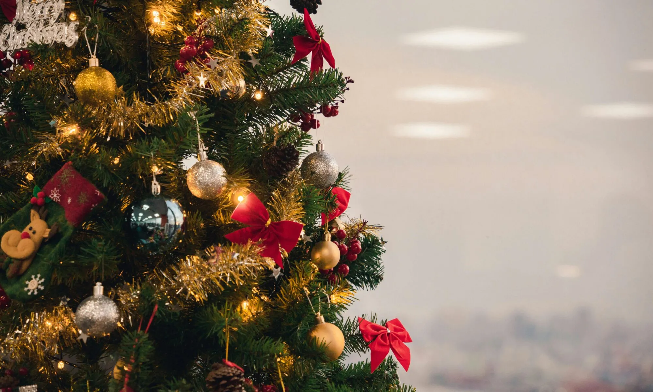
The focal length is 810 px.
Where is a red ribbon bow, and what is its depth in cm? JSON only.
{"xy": [263, 229], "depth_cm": 100.5}
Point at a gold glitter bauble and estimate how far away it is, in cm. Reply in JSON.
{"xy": [327, 337], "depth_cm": 103.7}
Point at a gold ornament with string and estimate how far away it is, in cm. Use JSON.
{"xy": [205, 173], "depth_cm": 97.2}
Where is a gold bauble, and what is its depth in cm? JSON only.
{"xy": [94, 85], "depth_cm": 95.5}
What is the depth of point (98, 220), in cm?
100.4
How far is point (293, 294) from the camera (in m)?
1.06
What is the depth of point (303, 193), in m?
1.08
